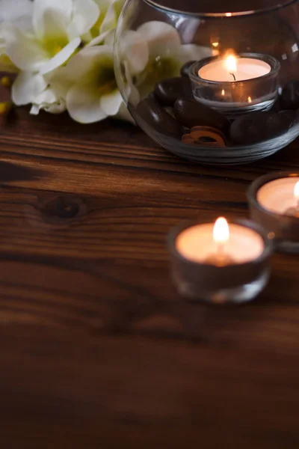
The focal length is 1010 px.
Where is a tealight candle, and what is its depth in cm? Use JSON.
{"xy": [220, 260], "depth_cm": 43.5}
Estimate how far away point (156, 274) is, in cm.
45.5
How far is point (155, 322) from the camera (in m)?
0.43
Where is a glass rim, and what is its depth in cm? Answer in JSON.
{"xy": [238, 222], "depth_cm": 45.2}
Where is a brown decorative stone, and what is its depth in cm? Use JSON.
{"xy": [259, 127], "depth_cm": 50.9}
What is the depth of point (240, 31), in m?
0.52
